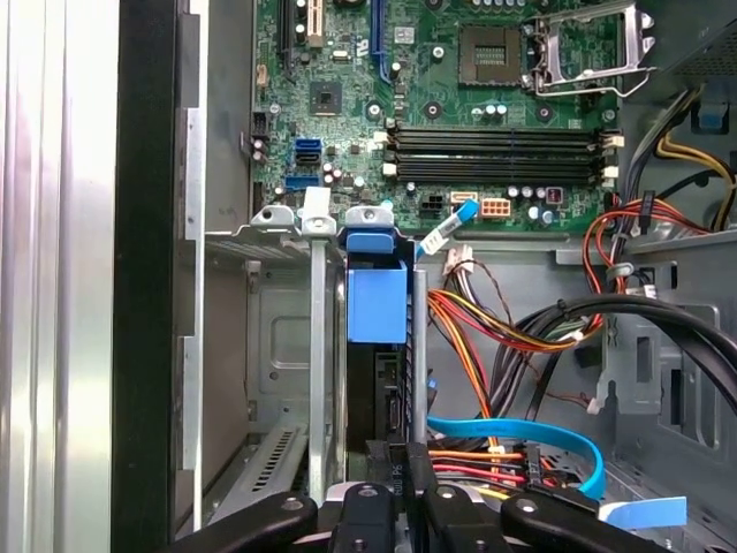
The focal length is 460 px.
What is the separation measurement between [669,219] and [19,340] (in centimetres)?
42.9

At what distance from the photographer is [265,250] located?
234 mm

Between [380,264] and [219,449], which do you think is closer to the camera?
[380,264]

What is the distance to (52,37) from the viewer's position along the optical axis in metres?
0.318

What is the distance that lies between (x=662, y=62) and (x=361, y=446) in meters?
0.283

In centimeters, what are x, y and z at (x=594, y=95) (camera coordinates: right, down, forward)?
(14.9, -12.3, 29.7)

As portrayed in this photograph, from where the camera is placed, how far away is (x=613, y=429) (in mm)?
310

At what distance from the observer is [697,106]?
0.310 meters

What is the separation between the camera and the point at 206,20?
153mm

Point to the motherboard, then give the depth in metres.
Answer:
[460,105], 0.301 metres

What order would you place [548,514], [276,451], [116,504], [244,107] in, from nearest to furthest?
1. [548,514]
2. [116,504]
3. [276,451]
4. [244,107]

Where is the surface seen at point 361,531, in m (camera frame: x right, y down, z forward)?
(-0.002, 0.051, 0.092)

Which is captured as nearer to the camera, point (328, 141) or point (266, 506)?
point (266, 506)

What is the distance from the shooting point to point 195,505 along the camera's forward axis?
15.0cm

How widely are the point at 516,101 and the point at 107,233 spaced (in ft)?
0.969

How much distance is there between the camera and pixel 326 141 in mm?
300

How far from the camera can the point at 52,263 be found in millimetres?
317

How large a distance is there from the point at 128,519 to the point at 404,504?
88mm
